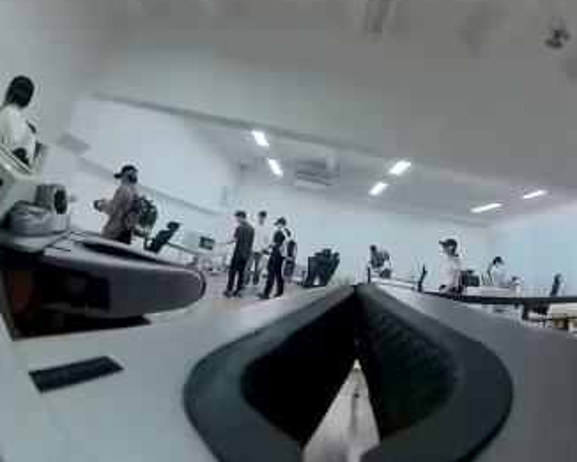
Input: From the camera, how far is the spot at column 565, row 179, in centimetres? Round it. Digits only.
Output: 196
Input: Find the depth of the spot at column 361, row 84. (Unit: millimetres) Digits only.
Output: 2221
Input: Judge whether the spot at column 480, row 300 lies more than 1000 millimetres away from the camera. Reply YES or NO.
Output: YES
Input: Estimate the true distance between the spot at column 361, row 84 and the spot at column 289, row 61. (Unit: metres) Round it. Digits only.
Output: 0.78
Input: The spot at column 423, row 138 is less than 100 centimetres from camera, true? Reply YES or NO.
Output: NO
